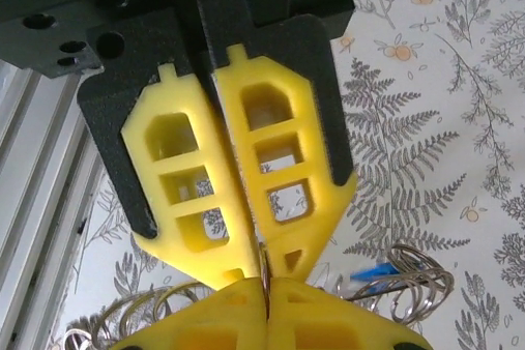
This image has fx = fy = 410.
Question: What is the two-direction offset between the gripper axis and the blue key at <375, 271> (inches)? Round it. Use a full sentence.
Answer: The sideways and vertical offset from the gripper's axis to the blue key at <375, 271> is 3in right and 4in down.

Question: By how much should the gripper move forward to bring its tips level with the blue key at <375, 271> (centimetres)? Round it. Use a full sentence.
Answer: Measured along the approach axis, the fingertips are short of the blue key at <375, 271> by 12cm.

